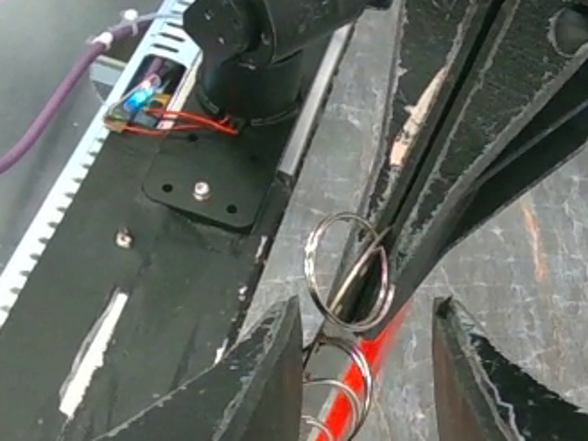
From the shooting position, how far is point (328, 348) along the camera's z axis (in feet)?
0.527

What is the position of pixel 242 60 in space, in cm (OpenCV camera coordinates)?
(-2.6, -8.7, 42.6)

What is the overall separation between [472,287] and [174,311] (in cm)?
17.7

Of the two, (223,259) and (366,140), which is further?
(366,140)

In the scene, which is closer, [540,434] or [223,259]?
[540,434]

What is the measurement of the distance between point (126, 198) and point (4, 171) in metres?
0.072

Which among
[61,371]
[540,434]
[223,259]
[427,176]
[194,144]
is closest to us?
[540,434]

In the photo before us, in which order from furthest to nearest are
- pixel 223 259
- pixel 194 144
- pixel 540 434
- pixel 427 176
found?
pixel 194 144 → pixel 223 259 → pixel 427 176 → pixel 540 434

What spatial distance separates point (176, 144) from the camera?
48.6 centimetres

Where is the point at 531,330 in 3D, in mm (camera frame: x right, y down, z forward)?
(144, 67, 456)

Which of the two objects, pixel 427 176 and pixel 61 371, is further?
pixel 61 371

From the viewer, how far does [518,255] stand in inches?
18.98

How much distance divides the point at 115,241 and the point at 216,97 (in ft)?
0.351

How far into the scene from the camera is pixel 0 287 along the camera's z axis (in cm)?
43.4

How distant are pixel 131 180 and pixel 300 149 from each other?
0.107 meters

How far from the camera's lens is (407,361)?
0.438m

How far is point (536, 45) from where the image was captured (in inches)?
5.33

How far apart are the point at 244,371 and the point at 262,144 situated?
0.393 meters

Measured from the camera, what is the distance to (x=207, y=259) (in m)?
0.456

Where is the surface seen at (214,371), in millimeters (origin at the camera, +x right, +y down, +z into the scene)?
(-10, 20, 105)

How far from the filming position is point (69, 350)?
0.419m

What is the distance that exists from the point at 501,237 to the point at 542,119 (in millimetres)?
333

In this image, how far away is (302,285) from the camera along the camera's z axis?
1.496 feet
